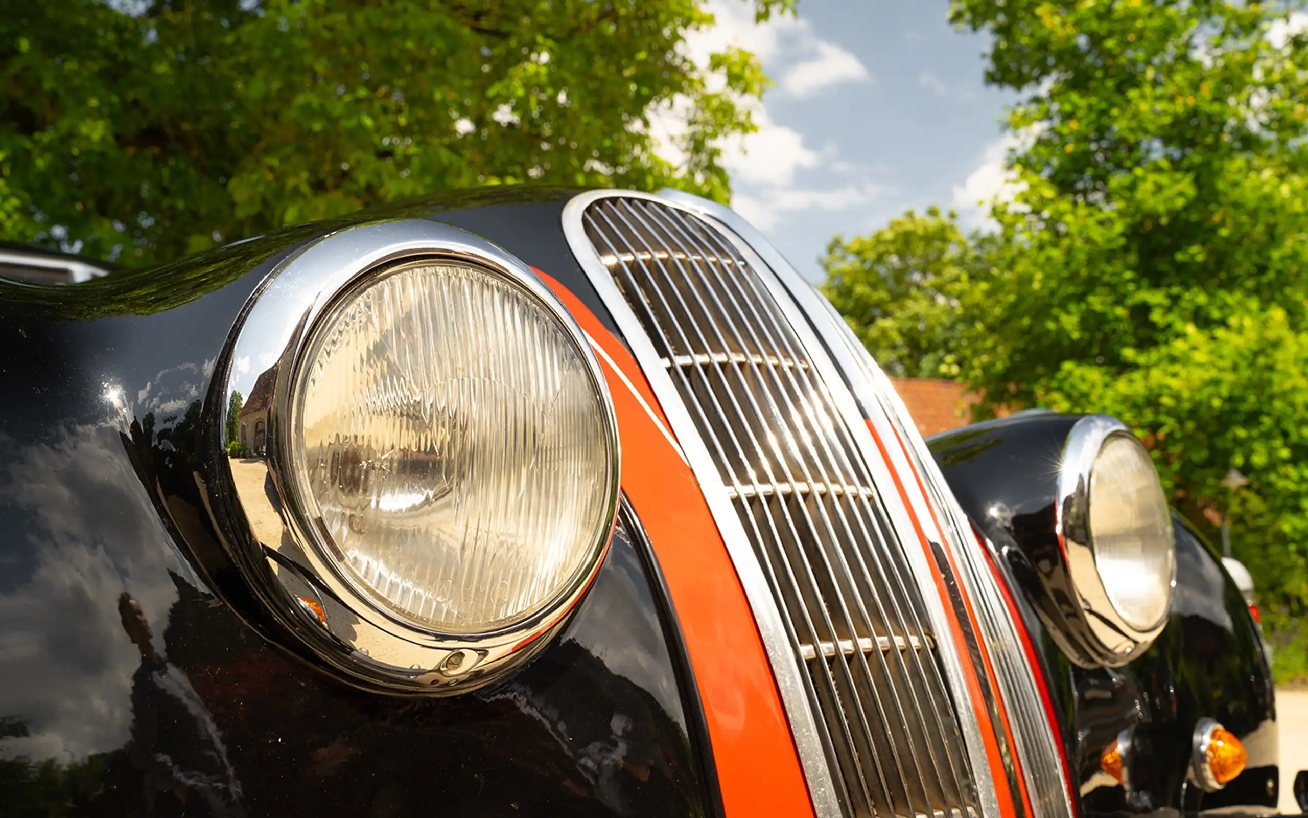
Q1. Could you tell me whether the chrome headlight bezel at (281, 503) would fit into a gap 0.1 m wide? Write 1 for yes and 0 for no.
A1. 0

